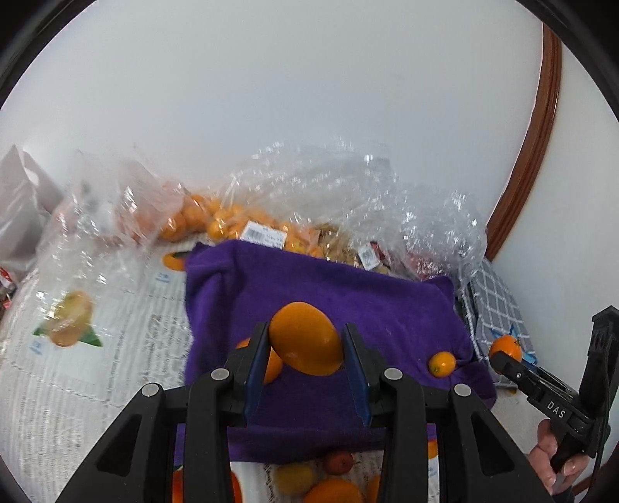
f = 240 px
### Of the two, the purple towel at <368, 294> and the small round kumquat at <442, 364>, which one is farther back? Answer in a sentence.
The purple towel is deeper.

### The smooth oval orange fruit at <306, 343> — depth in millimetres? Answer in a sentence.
I'd say 107 mm.

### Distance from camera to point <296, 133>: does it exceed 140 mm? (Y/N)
Y

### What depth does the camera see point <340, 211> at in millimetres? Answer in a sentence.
It's 369 mm away.

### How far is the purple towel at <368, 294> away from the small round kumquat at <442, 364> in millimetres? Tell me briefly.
Approximately 138 mm.

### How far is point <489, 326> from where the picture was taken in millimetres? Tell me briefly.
Estimated at 334 mm.

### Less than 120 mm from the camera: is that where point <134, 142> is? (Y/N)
N

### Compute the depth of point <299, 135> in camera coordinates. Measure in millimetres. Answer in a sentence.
It's 342 mm away.

